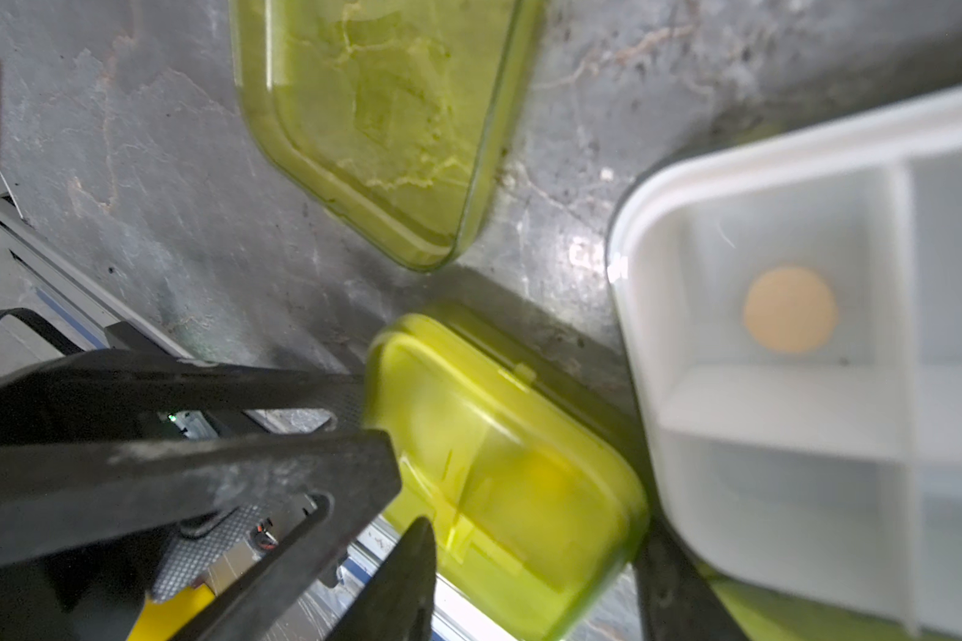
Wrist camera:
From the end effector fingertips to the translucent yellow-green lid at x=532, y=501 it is 1.5 cm.
